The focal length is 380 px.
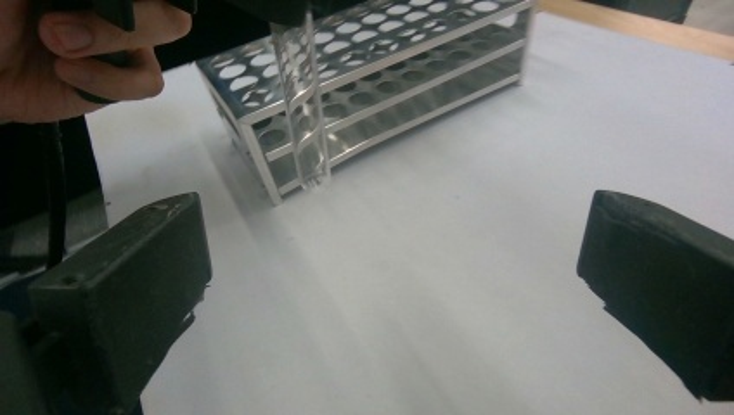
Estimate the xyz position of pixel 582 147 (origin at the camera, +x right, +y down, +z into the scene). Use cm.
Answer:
(15.6, -4.3, 26.9)

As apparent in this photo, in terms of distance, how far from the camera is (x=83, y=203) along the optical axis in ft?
4.126

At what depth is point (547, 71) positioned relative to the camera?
1.133ft

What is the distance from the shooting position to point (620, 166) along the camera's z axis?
251mm

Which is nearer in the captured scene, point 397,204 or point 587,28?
point 397,204

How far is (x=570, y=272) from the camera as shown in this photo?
203mm

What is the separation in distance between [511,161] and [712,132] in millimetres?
142

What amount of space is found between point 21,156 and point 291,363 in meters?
1.300

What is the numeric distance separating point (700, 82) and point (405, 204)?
0.272 m

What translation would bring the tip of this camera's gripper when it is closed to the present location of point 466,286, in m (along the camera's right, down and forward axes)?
(0.046, 0.037, 0.093)

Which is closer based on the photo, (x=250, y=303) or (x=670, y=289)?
(x=670, y=289)

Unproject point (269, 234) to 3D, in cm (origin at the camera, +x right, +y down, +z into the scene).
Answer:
(-6.4, 1.8, 25.0)

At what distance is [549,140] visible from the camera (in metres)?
0.279

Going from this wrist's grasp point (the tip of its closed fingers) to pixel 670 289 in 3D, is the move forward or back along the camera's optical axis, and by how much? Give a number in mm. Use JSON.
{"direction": "back", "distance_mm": 48}

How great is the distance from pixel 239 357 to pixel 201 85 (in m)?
0.325

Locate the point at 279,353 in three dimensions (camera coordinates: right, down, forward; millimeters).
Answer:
(-44, 75, 192)

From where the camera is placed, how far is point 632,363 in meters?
0.167

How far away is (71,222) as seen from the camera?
4.015ft

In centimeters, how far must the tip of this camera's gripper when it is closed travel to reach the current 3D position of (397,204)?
14.2

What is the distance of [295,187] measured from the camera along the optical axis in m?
0.278

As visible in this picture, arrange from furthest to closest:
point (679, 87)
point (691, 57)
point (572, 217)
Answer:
point (691, 57), point (679, 87), point (572, 217)

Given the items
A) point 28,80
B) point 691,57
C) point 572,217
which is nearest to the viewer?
point 28,80

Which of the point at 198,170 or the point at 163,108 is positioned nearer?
the point at 198,170

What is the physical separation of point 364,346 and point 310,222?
0.311 ft

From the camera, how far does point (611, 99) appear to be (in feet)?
1.000

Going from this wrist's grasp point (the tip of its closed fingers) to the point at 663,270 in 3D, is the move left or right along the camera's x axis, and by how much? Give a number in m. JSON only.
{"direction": "right", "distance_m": 0.044}
